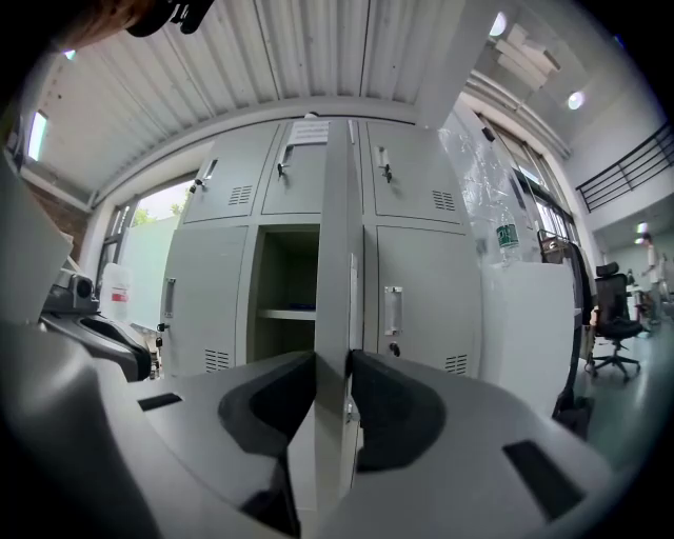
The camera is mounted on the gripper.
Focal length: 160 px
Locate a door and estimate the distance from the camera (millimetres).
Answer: x=338, y=263, 107 millimetres
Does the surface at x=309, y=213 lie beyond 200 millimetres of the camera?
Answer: Yep
